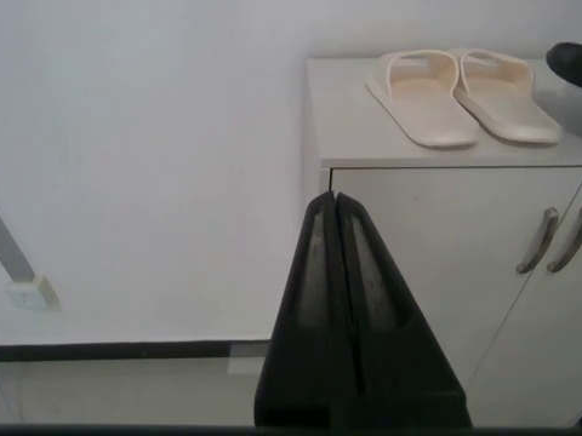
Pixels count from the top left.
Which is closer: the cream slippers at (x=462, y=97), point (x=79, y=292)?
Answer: cream slippers at (x=462, y=97)
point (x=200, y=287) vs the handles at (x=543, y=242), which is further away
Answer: point (x=200, y=287)
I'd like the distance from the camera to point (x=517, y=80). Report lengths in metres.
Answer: 0.413
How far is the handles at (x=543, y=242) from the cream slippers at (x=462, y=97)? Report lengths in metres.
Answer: 0.170
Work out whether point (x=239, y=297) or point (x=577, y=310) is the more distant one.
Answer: point (x=239, y=297)
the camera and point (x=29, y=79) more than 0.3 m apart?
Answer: yes
